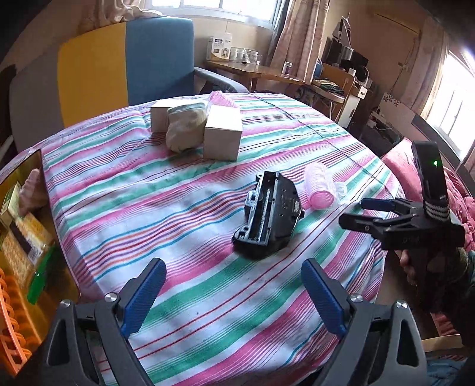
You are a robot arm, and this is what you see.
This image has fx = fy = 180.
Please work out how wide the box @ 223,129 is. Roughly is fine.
48 mm wide.
